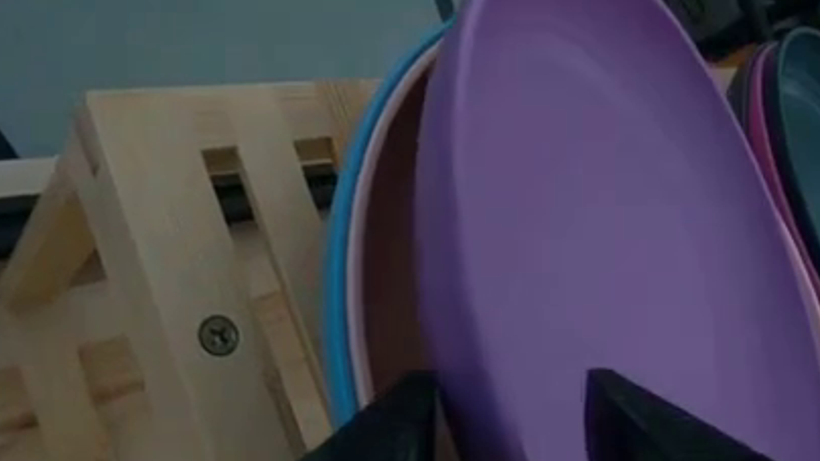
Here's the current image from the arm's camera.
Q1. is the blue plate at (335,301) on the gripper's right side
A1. no

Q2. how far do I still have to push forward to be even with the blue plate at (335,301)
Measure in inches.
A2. 0.4 inches

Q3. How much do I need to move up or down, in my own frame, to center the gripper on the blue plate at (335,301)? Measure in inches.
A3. 0.6 inches up

